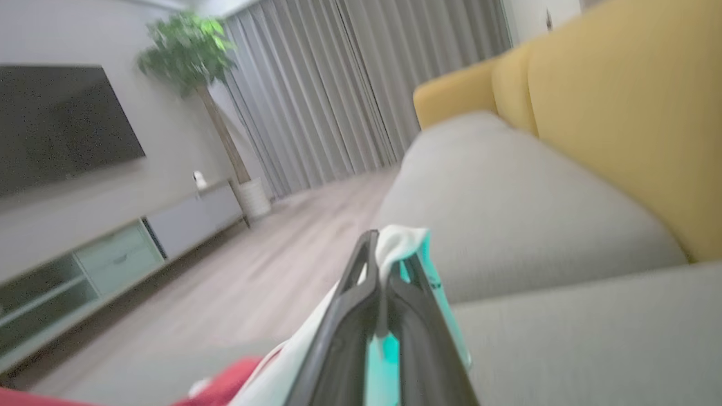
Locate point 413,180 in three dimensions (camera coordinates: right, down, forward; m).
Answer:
(0.170, -0.074, 1.099)

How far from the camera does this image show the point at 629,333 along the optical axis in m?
0.260

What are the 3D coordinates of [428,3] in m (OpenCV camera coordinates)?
(0.626, -1.844, 3.159)

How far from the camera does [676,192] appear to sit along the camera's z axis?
1.530 ft

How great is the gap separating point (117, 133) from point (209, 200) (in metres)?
0.771

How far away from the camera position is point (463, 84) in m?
2.483

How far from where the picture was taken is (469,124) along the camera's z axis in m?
1.916

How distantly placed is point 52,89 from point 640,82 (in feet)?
9.806

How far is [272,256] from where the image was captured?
82.57 inches

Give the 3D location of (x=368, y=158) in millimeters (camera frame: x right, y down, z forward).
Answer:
(91, -490, 3742)

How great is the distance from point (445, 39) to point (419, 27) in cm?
27.2

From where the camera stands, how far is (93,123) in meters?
2.403

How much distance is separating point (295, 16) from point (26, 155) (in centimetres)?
253.1

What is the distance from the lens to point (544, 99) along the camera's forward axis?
44.68 inches

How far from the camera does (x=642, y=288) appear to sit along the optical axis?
312mm

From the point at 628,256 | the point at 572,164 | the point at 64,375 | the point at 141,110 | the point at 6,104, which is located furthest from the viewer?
the point at 141,110

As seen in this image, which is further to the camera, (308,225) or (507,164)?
(308,225)

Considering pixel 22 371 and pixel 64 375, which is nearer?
pixel 64 375

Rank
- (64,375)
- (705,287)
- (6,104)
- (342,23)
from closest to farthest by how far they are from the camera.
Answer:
(705,287) → (64,375) → (6,104) → (342,23)

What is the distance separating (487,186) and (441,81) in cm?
207.6

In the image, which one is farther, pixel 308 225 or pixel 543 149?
pixel 308 225

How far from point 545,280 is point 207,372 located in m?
0.478

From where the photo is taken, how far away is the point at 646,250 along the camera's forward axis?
0.443 m
